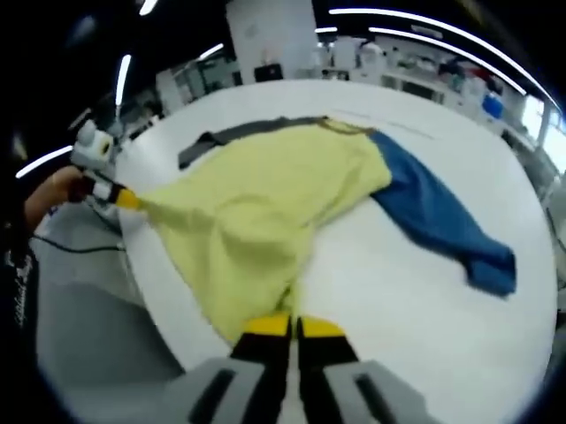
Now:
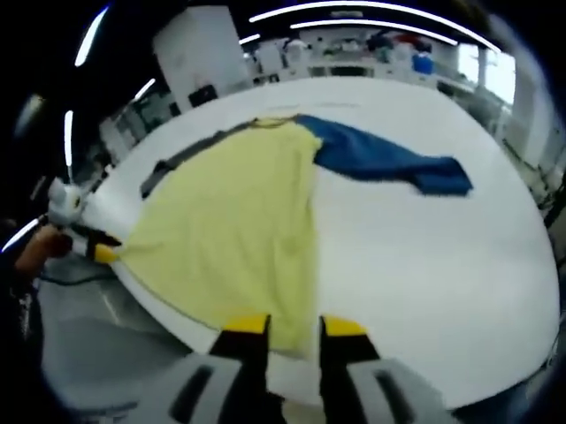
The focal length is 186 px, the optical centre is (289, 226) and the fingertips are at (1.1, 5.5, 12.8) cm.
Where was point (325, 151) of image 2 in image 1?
[391, 190]
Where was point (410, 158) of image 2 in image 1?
[479, 239]
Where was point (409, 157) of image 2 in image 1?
[477, 237]
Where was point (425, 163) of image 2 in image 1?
[491, 252]
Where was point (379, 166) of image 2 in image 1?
[444, 236]
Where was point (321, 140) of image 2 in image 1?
[390, 172]
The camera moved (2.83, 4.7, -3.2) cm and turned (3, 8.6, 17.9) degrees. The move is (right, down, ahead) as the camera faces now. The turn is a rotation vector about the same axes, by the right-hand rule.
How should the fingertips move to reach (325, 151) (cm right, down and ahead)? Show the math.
Match in image 1: (391, 190)
Lens distortion: large, but it has little effect on this depth
With the camera's turn undone = (391, 190) rotated by (-3, -8.6, -17.9) degrees = (344, 179)
Parallax in y = 179 - 151 = 28 px
Pixels from centre = 179 - 226 = -47 px
Depth = (focal length * move down - pixels from centre * move ahead) / parallax = (186 * 4.7 - (-47) * (-3.2)) / 28 = (874.2 - 150.4) / 28 = 723.8 / 28 = 25.8 cm
Right of the camera ~ 5.4 cm
Down from the camera ~ -11.3 cm
Offset = (right, down, depth) - fingertips = (5.4, -11.3, 25.8) - (1.1, 5.5, 12.8) = (4.3, -16.8, 13.0) cm
Would closing now pinch that exact spot? no
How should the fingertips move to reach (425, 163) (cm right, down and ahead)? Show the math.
Match in image 1: (491, 252)
Lens distortion: large, but it has little effect on this depth
With the camera's turn undone = (491, 252) rotated by (-3, -8.6, -17.9) degrees = (438, 206)
Parallax in y = 206 - 163 = 43 px
Pixels from centre = 206 - 226 = -20 px
Depth = (focal length * move down - pixels from centre * move ahead) / parallax = (186 * 4.7 - (-20) * (-3.2)) / 43 = (874.2 - 64) / 43 = 810.2 / 43 = 18.8 cm
Right of the camera ~ 18.1 cm
Down from the camera ~ -8.4 cm
Offset = (right, down, depth) - fingertips = (18.1, -8.4, 18.8) - (1.1, 5.5, 12.8) = (17.0, -13.9, 6.0) cm
Would closing now pinch that exact spot? no
